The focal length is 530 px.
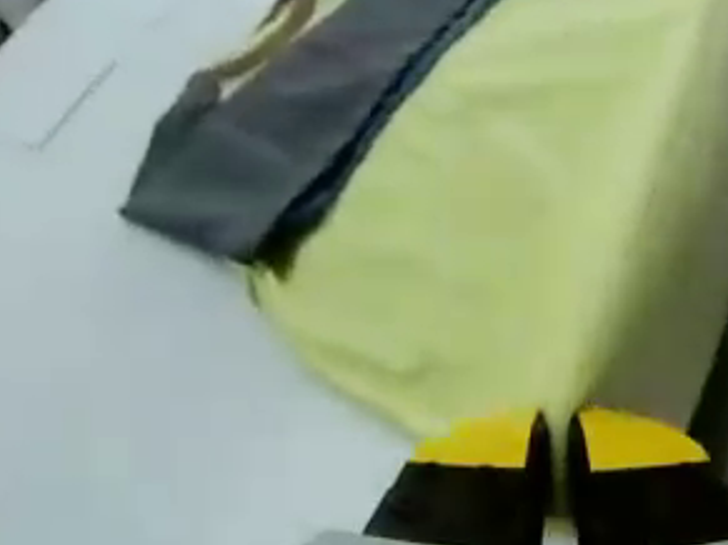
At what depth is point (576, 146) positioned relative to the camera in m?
0.23

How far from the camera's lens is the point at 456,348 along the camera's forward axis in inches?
8.23

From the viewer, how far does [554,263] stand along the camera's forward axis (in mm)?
209

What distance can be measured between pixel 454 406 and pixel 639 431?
11.0cm

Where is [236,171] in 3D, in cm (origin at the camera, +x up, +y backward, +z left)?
(5.7, -31.5, 8.0)

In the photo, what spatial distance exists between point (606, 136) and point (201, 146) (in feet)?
0.85

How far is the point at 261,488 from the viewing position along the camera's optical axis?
221mm

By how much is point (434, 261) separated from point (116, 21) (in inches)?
22.41

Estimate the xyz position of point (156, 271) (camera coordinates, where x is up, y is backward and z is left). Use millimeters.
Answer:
(-4, -305, 127)

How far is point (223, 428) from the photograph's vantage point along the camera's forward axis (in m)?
0.24

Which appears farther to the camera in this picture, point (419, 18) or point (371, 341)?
point (419, 18)

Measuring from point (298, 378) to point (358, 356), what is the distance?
32 mm

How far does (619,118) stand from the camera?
0.759 ft

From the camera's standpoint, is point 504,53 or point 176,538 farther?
point 504,53

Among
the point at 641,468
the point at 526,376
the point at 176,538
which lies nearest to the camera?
the point at 641,468

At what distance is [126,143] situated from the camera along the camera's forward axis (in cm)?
39.2

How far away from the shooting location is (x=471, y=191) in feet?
0.80

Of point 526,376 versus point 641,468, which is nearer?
point 641,468

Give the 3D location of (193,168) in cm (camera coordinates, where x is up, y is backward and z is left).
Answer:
(6.2, -34.0, 11.7)

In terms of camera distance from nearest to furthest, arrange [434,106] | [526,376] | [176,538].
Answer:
[526,376] → [176,538] → [434,106]

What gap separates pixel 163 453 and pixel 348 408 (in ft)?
0.35

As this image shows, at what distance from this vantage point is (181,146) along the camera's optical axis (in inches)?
13.72

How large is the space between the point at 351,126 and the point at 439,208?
0.281 feet
